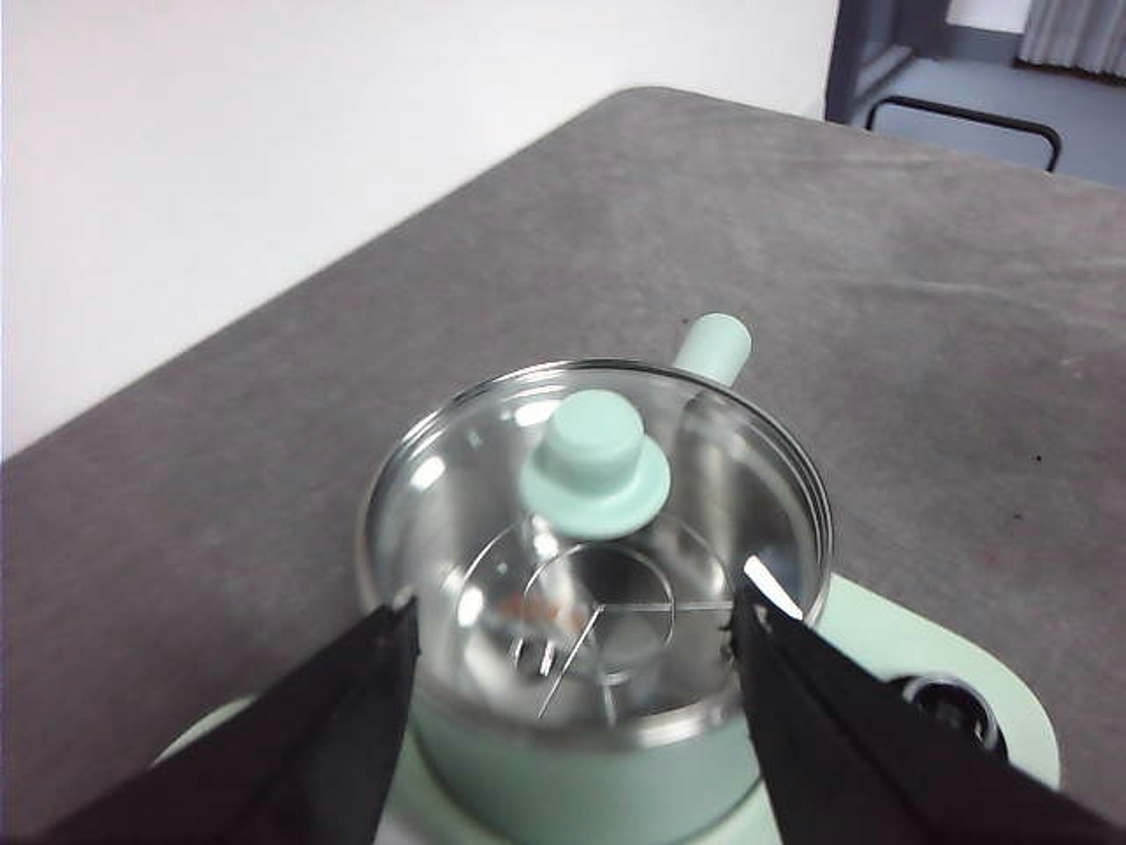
Measured across, the mint-green knob located at (595, 476) comes to 4.3 cm.
The real-world distance between the mint-green knob located at (595, 476) and the lid located at (569, 518) is approximately 1.7 cm.
